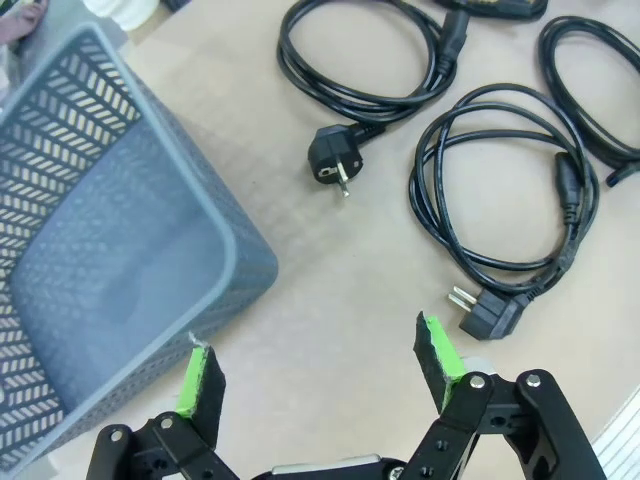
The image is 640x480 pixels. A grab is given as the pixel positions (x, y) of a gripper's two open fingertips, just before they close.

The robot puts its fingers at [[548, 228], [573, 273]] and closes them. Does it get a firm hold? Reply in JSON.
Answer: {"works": true}

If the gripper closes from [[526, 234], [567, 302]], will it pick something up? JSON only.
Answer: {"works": true}

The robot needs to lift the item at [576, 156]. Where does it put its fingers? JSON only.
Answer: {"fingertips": [[542, 213], [582, 280]]}

